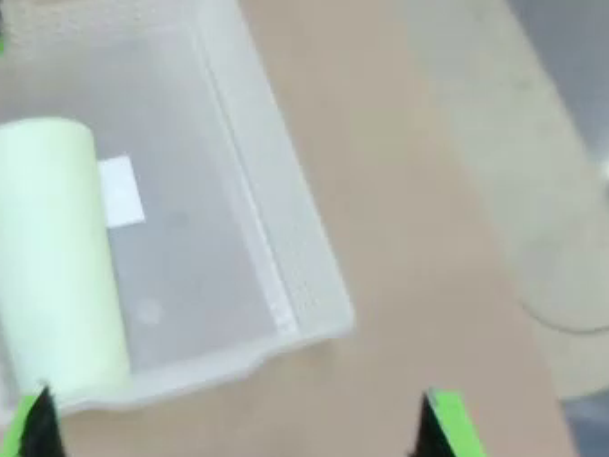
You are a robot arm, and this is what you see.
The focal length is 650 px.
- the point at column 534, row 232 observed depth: 158.1 centimetres
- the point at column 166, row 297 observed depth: 43.0 centimetres
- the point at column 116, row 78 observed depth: 48.9 centimetres
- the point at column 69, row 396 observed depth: 32.6 centimetres
